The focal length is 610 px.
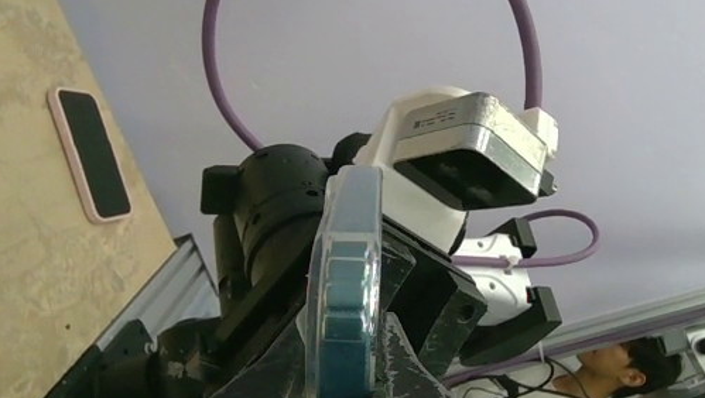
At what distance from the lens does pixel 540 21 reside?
72.5cm

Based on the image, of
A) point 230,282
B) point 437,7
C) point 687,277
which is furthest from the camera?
point 687,277

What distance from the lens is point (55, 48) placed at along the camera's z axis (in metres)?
0.703

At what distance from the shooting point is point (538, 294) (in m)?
0.455

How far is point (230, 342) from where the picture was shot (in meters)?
0.237

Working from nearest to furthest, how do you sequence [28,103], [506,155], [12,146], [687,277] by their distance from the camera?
1. [506,155]
2. [12,146]
3. [28,103]
4. [687,277]

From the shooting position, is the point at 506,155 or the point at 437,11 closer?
the point at 506,155

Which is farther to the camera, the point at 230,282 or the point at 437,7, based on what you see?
the point at 437,7

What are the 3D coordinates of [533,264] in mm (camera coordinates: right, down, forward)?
(246, 89, 810)

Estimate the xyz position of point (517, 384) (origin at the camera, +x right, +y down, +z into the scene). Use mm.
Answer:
(232, 261, 832)

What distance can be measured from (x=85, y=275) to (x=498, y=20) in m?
0.541

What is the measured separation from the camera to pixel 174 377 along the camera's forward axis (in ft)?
1.738

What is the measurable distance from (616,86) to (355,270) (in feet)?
2.413

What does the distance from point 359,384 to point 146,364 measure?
1.723 ft

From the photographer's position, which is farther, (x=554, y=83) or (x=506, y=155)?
(x=554, y=83)

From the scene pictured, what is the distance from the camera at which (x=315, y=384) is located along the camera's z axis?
0.092 metres

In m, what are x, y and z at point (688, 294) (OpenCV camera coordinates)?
(0.457, 0.130, 0.795)

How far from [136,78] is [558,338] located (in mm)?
654

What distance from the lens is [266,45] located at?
75.4cm

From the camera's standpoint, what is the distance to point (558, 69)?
739 millimetres

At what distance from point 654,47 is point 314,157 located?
577mm

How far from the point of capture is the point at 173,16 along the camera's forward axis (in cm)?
75.2

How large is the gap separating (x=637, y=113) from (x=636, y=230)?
0.156 m
